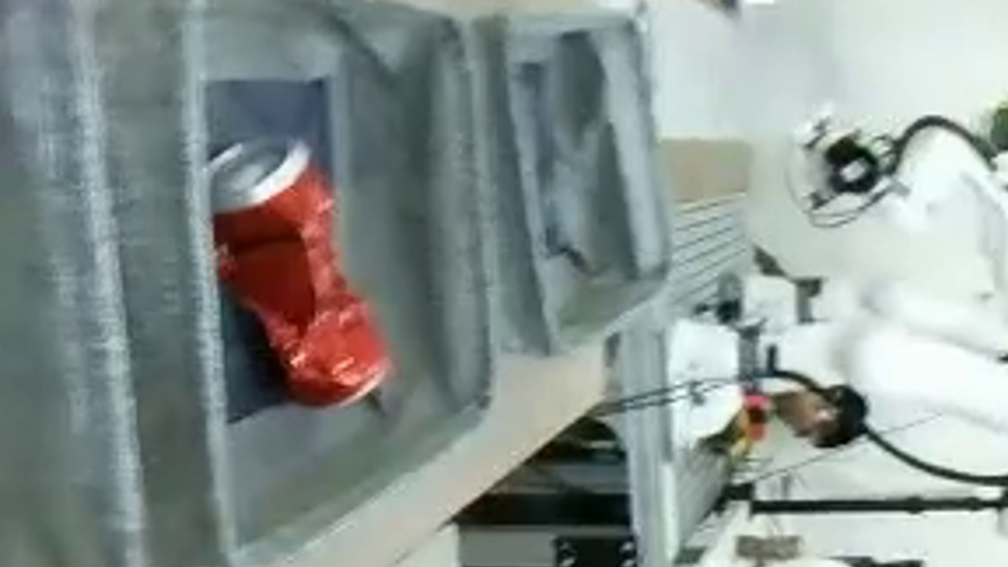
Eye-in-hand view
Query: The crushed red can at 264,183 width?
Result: roughly 5.0 cm
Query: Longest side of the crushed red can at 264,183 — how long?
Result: roughly 12.8 cm
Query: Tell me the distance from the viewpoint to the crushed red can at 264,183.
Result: roughly 52.0 cm
